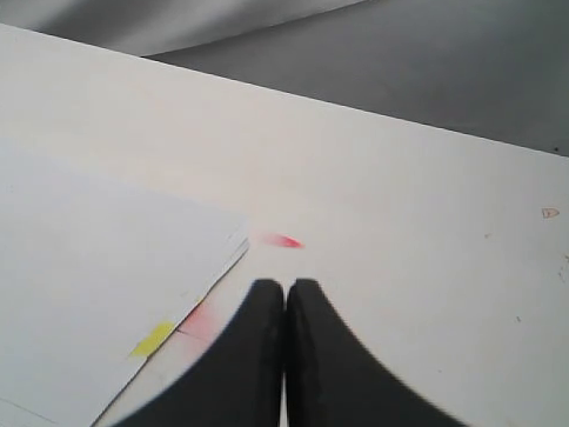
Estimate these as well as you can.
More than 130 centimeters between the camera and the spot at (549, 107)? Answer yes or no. No.
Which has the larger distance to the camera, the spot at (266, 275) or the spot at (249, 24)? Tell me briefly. The more distant is the spot at (249, 24).
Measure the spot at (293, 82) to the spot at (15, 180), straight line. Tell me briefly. 58.7 centimeters or so.
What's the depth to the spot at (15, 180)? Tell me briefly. Looks like 50.7 centimeters.
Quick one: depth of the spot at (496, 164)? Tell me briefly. The depth is 63.0 centimeters.
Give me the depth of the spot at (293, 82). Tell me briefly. About 100.0 centimeters from the camera.
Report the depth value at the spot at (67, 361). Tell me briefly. About 34.6 centimeters.
